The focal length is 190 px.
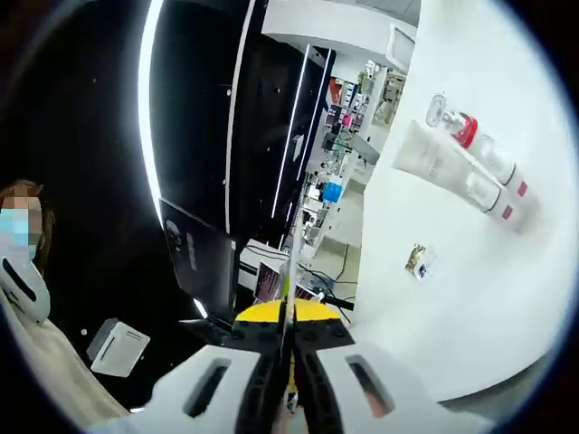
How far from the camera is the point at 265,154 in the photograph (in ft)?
13.10

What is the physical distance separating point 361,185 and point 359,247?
3.356ft

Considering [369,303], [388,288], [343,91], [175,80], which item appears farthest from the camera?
[343,91]

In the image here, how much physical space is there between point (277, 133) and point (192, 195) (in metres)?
2.45

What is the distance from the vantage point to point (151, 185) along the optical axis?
4.394ft

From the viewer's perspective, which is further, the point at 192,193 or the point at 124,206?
the point at 192,193

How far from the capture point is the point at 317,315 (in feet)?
0.28

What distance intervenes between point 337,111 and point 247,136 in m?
2.60

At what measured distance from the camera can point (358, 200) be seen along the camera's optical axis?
2677mm

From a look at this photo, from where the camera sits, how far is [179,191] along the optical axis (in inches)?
91.23

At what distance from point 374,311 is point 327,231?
2.70 metres

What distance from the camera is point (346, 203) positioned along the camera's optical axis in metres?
2.65

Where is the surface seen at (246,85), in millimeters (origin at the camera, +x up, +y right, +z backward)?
(2062, -644, -2430)

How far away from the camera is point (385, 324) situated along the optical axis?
1.121 feet

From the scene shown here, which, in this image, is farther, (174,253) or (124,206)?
(124,206)

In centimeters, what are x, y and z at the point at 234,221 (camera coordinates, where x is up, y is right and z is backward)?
(-12.6, -117.2, -412.1)

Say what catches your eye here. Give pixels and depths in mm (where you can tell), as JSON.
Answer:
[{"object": "red collar", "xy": [460, 126]}, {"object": "white tube", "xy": [436, 161], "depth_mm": 150}, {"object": "table", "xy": [471, 316]}, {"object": "sachet", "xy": [419, 260], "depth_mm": 326}]

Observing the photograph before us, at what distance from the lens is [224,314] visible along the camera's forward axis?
0.82 meters
